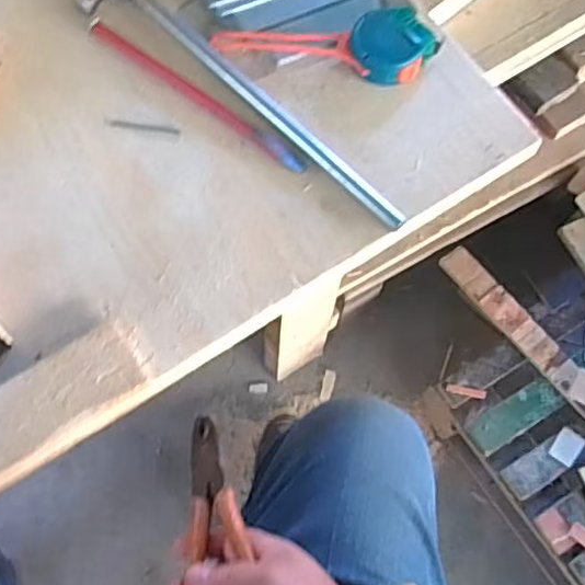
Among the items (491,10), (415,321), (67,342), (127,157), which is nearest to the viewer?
(67,342)

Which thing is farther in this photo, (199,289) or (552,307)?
(552,307)

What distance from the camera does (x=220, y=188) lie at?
565mm

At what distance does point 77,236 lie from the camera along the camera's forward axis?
54.7 cm

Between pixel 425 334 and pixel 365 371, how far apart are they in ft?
0.457

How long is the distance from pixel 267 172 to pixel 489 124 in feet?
0.664

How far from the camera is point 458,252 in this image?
42.64 inches

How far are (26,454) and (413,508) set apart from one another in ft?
1.002

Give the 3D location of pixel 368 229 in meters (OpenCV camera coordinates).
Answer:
(0.061, -0.051, 0.552)

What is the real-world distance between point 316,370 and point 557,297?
41.7 cm

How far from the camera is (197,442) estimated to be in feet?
1.821

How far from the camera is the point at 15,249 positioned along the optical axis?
539 mm

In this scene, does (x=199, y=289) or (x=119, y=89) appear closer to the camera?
(x=199, y=289)

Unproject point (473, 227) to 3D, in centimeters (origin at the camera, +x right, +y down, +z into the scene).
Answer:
(29.4, -10.6, 111.2)

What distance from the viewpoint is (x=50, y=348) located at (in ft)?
1.689

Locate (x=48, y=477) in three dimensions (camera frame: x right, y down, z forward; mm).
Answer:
(-379, 287, 1049)

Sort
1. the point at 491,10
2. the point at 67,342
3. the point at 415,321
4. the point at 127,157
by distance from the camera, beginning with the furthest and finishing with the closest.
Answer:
1. the point at 415,321
2. the point at 491,10
3. the point at 127,157
4. the point at 67,342

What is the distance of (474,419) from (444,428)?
94 mm

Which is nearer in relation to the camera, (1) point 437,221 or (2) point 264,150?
(2) point 264,150

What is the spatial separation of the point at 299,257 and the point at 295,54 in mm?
201

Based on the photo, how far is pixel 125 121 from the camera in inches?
23.19

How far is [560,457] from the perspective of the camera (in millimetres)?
981

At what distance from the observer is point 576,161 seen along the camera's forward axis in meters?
1.143
